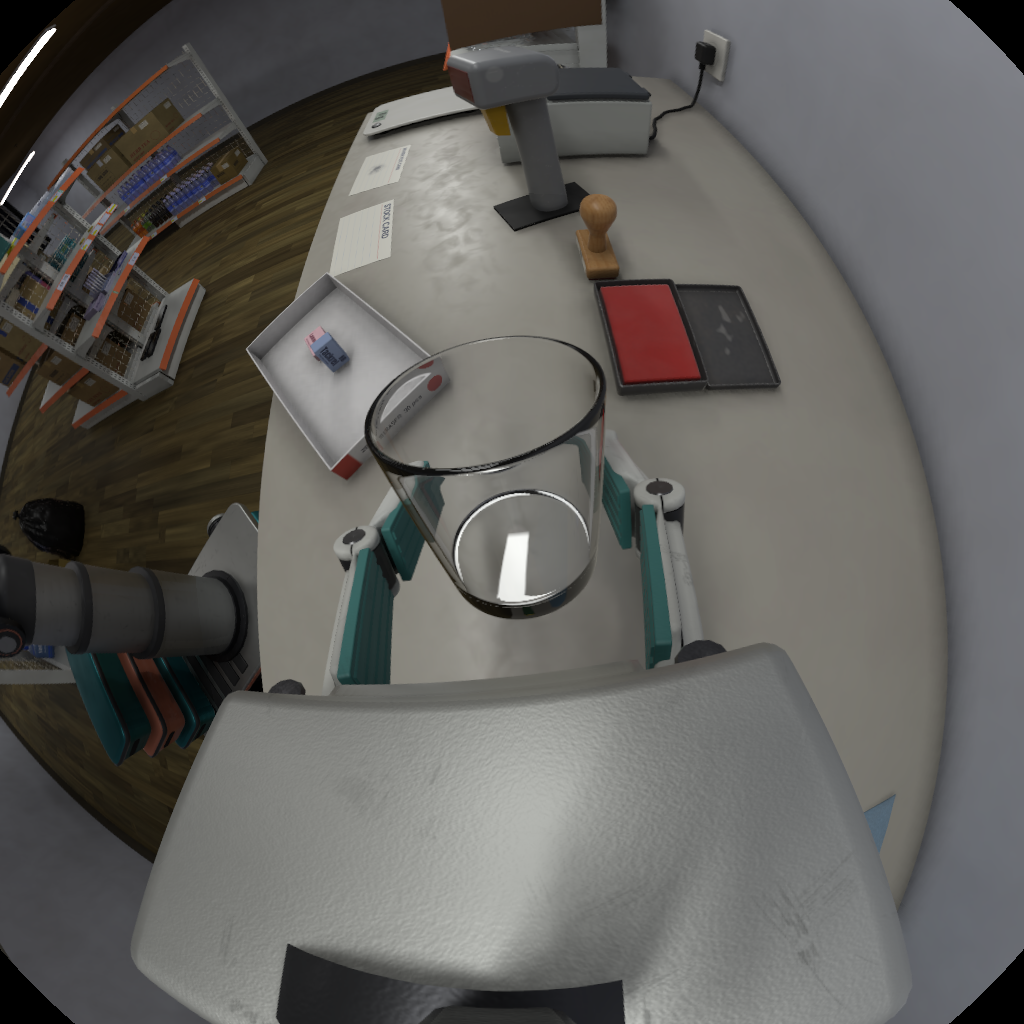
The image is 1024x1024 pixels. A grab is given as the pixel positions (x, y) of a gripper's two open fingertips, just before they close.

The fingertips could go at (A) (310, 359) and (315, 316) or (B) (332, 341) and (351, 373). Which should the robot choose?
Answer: B

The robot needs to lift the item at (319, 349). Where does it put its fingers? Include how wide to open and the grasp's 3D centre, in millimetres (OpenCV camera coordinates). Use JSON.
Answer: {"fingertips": [[312, 384], [362, 337]], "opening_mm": 62, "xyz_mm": [-158, -137, 326]}

